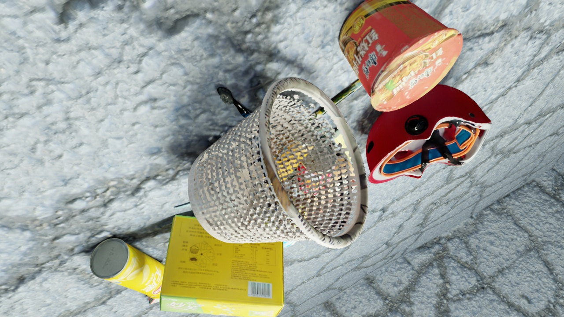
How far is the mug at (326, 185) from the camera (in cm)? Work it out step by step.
Edges: (285, 181), (358, 182)
Real size across the line of sight ≈ 15.7 cm
Size in pixels = √((358 - 285)² + (182 - 181)²) = 73 px
Focal length ≈ 400 px
Distance from the camera = focal length · real size / size in pixels = 400 · 15.7 / 73 = 86.0 cm
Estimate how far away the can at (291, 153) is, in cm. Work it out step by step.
Edges: (284, 121), (292, 195)
Real size across the line of sight ≈ 13.0 cm
Size in pixels = √((292 - 284)² + (195 - 121)²) = 74 px
Distance from the camera = focal length · real size / size in pixels = 400 · 13.0 / 74 = 70.3 cm
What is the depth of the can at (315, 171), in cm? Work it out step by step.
Edges: (315, 146), (315, 190)
Real size across the line of sight ≈ 8.3 cm
Size in pixels = 190 - 146 = 44 px
Distance from the camera = focal length · real size / size in pixels = 400 · 8.3 / 44 = 75.5 cm
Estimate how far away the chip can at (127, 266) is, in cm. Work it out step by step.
Edges: (93, 250), (161, 284)
Real size across the line of sight ≈ 14.5 cm
Size in pixels = √((161 - 93)² + (284 - 250)²) = 76 px
Distance from the camera = focal length · real size / size in pixels = 400 · 14.5 / 76 = 76.3 cm
